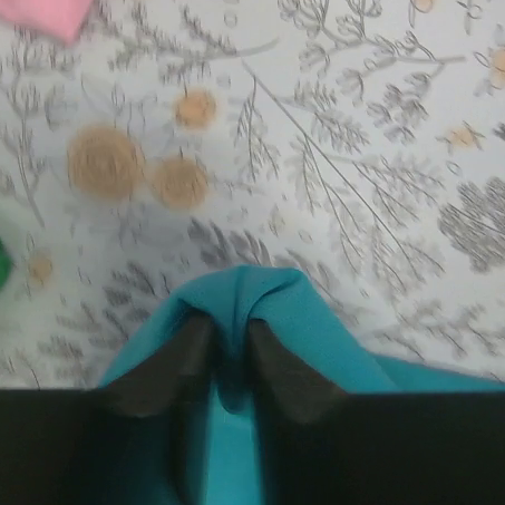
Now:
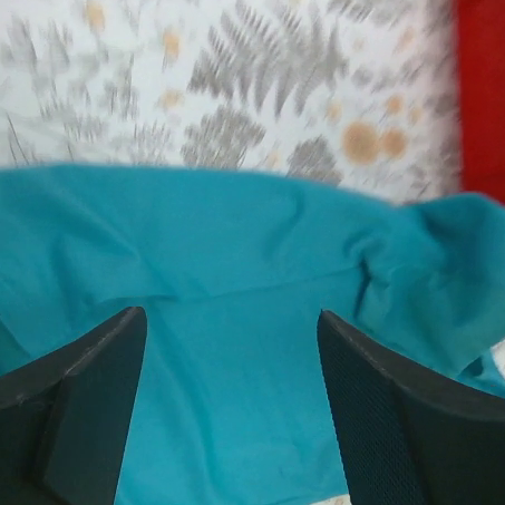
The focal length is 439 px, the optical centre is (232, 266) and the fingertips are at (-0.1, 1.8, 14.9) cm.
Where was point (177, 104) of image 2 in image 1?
[471, 147]
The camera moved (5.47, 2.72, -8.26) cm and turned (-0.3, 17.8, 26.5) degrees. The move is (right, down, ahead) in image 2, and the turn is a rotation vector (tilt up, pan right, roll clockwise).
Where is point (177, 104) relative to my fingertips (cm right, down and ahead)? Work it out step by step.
In image 1: (471, 147)
Lens distortion: small
Without the rotation = (471, 147) rotated by (0.3, -17.8, -26.5) degrees = (251, 98)
Parallax in x = 251 - 177 = 74 px
Pixels from centre = 251 - 232 = 19 px
Depth = (focal length * move right - pixels from centre * move ahead) / parallax = (439 * 5.47 - 19 * (-8.26)) / 74 = (2401.33 - (-156.94)) / 74 = 2558.27 / 74 = 34.6 cm
Right of the camera = (x - centre x) * depth / focal length = (177 - 232) * 34.6 / 439 = -4.3 cm
Down from the camera = (y - centre y) * depth / focal length = (104 - 266) * 34.6 / 439 = -12.8 cm
Offset = (right, down, depth) - fingertips = (-4.3, -12.8, 34.6) - (-0.1, 1.8, 14.9) = (-4.2, -14.6, 19.7) cm
Between the fingers? no
